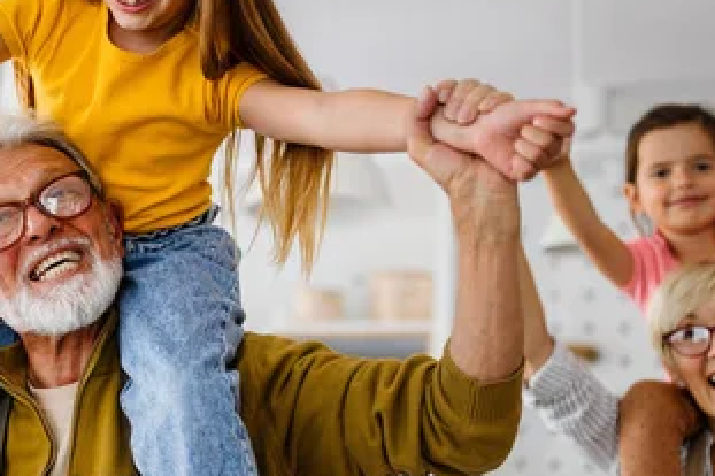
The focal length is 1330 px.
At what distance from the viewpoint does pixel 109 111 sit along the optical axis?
4.87 feet

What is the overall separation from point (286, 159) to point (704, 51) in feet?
10.6

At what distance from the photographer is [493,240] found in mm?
1320

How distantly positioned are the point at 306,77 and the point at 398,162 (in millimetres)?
4097

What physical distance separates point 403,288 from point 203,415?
14.1 ft

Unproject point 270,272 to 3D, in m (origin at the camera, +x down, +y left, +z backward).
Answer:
(0.16, 0.41, -6.20)

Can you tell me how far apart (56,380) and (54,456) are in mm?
106

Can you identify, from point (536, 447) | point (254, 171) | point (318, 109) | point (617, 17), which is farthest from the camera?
point (536, 447)

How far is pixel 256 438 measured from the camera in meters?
1.57

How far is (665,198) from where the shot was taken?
7.76 ft

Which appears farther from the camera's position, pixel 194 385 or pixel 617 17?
pixel 617 17

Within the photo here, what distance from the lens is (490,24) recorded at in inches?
170

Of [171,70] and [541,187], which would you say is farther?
[541,187]

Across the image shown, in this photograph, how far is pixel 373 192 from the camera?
11.9ft

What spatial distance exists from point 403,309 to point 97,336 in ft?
13.2

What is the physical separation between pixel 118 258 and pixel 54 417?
21 cm

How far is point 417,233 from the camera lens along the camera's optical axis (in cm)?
620

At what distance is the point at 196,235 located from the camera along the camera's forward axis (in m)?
1.54

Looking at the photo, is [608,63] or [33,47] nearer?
[33,47]

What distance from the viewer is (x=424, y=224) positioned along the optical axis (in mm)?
6190

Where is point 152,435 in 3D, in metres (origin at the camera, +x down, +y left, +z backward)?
(0.21, 0.21, -1.37)

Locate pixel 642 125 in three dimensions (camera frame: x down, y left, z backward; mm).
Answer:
(-207, -522, -2466)

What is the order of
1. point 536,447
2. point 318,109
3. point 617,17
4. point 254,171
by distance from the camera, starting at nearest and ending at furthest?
point 318,109, point 254,171, point 617,17, point 536,447
